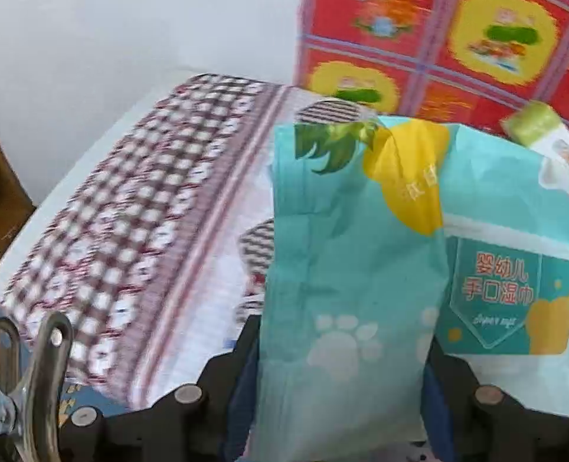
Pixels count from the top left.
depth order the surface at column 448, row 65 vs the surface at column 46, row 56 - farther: the surface at column 46, row 56
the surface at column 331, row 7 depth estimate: 14 inches
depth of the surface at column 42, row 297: 11 inches
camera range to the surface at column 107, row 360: 10 inches
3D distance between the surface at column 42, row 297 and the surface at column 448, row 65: 20 inches
